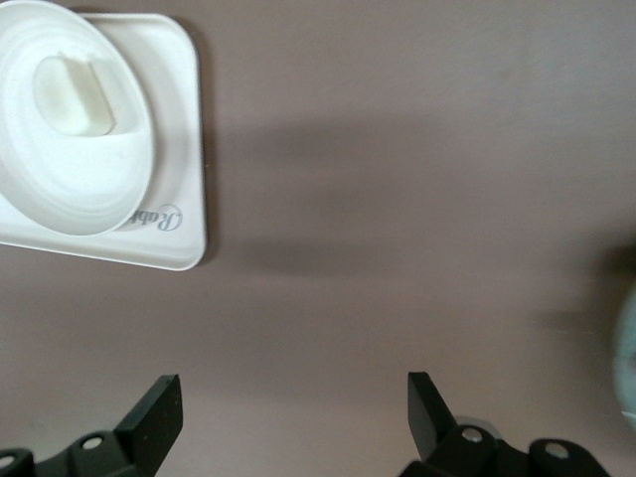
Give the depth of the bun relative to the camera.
31 cm
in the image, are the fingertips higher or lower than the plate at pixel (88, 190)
Lower
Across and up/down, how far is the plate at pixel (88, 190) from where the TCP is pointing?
Left 21 cm, then up 8 cm
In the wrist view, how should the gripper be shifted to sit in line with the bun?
Left 19 cm, then up 16 cm
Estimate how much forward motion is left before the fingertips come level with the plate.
22 cm
